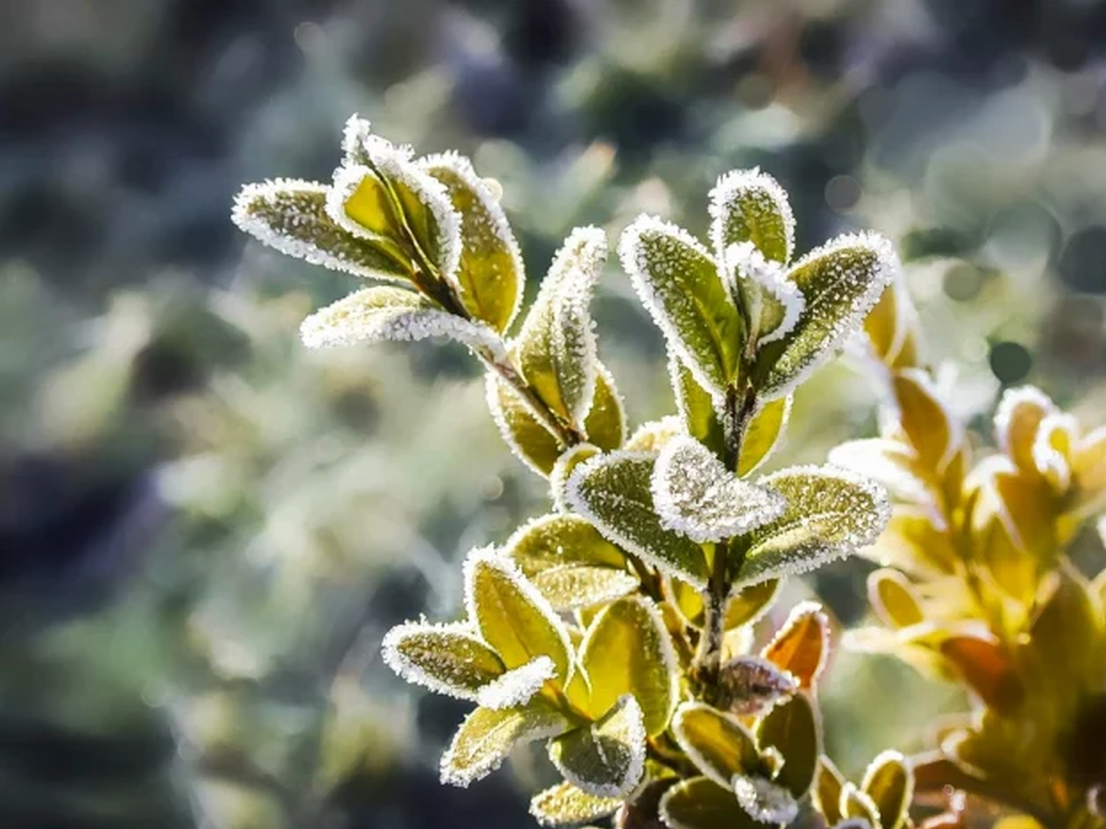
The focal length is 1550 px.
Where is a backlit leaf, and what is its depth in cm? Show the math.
Location: (565, 327)
Opposite edges: (554, 410), (581, 228)
Size in the image = √((581 − 554)² + (410 − 228)²) = 184 px
True size ≈ 1.7 cm
Distance = focal length × true size / size in the image = 1550 × 1.7 / 184 = 14.3 cm
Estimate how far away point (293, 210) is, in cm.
14.0
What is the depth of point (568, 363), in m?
0.14
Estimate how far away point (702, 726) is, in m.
0.14
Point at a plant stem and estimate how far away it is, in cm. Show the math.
Location: (723, 549)
Opposite edges: (709, 687), (741, 389)
Size in the image = √((741 − 709)² + (687 − 389)²) = 300 px
True size ≈ 2.7 cm
Distance = focal length × true size / size in the image = 1550 × 2.7 / 300 = 13.9 cm
